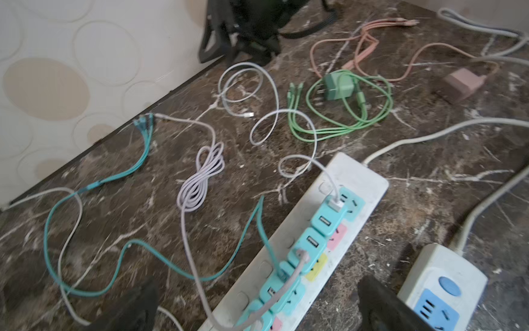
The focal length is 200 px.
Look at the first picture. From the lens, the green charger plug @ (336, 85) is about 37 cm away.
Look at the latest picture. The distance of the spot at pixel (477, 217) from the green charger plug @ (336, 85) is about 26 cm.
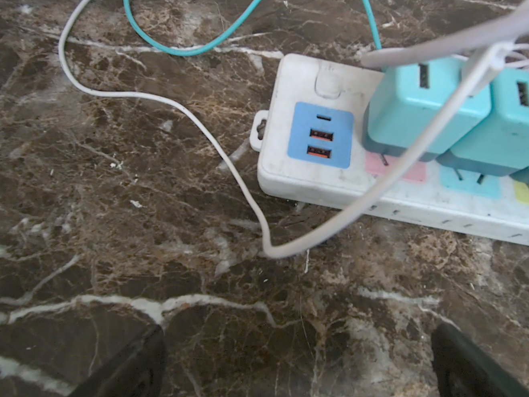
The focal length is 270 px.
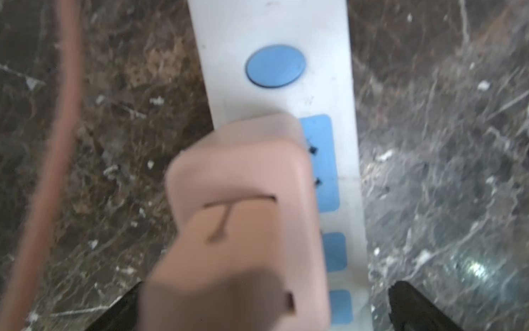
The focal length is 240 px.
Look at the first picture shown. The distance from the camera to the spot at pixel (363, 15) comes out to 49 cm.
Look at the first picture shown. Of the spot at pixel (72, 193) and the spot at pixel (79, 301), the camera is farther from the spot at pixel (72, 193).
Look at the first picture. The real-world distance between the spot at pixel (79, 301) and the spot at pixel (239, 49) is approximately 40 cm.
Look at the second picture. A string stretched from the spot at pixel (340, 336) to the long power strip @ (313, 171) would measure 8 cm.
